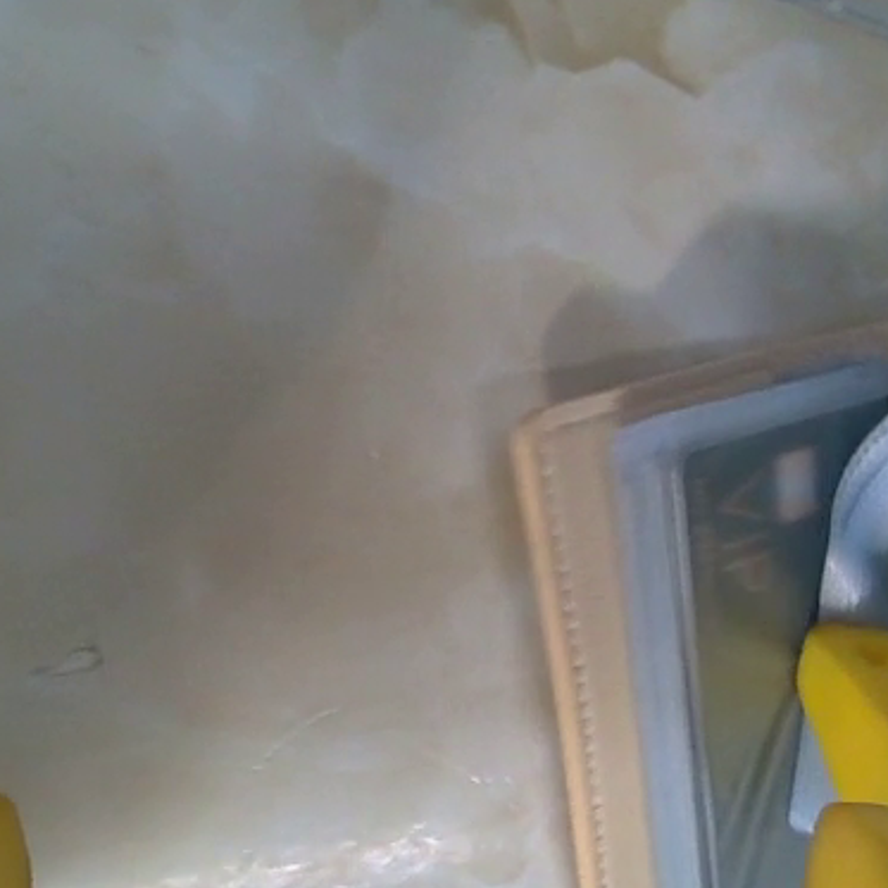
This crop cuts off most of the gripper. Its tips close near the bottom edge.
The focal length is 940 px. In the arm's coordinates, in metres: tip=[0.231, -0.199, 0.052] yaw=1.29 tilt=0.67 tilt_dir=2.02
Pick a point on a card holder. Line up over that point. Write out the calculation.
Card holder: at (579, 710)
Going straight down, the gripper lands at: (266, 747)
Gap right in the image ≈ 0.054 m
Gap up in the image ≈ -0.001 m
Image right, in the arm's axes = (cos(yaw), sin(yaw)) = (cos(1.29), sin(1.29)) = (0.277, 0.961)
Image up, in the arm's axes = (-sin(yaw), cos(yaw)) = (-0.961, 0.277)
Move = gap right · image right + gap up · image up = 0.054 · (0.277, 0.961) + (-0.001) · (-0.961, 0.277) = (0.016, 0.052) m
Goal = tip + move = (0.231, -0.199) + (0.016, 0.052) = (0.247, -0.147) m
Length of the move = √(0.016² + 0.052²) = 0.054 m
Lined up already (within 0.02 m)? 0.054 ≥ 0.02, so no
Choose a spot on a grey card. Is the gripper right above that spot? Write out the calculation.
Grey card: at (748, 643)
Going straight down, the gripper lands at: (266, 747)
Gap right in the image ≈ 0.078 m
Gap up in the image ≈ 0.010 m
Image right, in the arm's axes = (cos(yaw), sin(yaw)) = (cos(1.29), sin(1.29)) = (0.277, 0.961)
Image up, in the arm's axes = (-sin(yaw), cos(yaw)) = (-0.961, 0.277)
Move = gap right · image right + gap up · image up = 0.078 · (0.277, 0.961) + 0.010 · (-0.961, 0.277) = (0.012, 0.078) m
Goal = tip + move = (0.231, -0.199) + (0.012, 0.078) = (0.243, -0.121) m
Length of the move = √(0.012² + 0.078²) = 0.079 m
Lined up (within 0.02 m)? 0.079 ≥ 0.02, so no
